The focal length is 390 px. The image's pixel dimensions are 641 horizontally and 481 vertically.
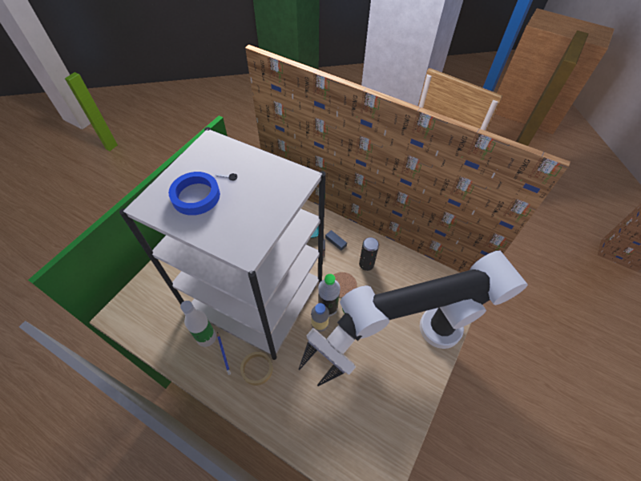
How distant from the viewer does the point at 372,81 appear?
2.716m

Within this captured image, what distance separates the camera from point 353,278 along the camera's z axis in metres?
1.330

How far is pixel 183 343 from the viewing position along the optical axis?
3.939 ft

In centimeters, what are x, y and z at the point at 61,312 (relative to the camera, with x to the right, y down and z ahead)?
(-147.2, 40.7, 222.9)

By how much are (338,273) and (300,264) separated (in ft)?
0.743

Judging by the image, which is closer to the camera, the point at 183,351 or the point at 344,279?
the point at 183,351

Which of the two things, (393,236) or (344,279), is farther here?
(393,236)

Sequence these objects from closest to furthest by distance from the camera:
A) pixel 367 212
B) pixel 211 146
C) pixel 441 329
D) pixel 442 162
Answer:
pixel 211 146 < pixel 441 329 < pixel 442 162 < pixel 367 212

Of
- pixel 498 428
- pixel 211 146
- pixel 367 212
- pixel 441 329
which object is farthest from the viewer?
pixel 498 428

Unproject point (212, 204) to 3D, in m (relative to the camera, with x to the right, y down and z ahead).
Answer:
(-0.230, -0.076, 0.838)

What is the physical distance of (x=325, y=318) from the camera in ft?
3.812

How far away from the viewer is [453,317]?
1.038m

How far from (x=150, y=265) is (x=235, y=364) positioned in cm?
47.5

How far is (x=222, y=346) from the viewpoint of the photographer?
3.901ft

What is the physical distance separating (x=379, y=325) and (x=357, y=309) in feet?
0.236

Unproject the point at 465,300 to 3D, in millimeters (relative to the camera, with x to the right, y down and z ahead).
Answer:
(379, 157, 1029)

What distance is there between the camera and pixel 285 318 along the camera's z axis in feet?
4.050

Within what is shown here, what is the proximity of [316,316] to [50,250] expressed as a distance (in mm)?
2132

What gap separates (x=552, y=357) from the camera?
211.7 cm

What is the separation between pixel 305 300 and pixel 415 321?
357 millimetres

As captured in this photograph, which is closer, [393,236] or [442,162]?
[442,162]

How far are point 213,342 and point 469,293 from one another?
0.758 m

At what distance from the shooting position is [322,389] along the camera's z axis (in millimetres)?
1130
